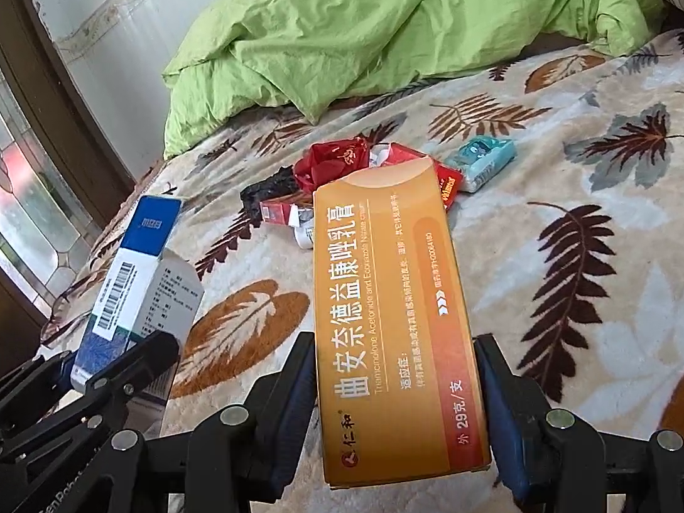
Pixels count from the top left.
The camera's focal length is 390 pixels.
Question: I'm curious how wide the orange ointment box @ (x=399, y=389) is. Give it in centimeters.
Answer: About 4.4 cm.

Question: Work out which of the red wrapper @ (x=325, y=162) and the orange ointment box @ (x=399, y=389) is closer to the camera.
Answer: The orange ointment box.

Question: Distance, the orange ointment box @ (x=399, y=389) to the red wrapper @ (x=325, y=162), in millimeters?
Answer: About 300 mm.

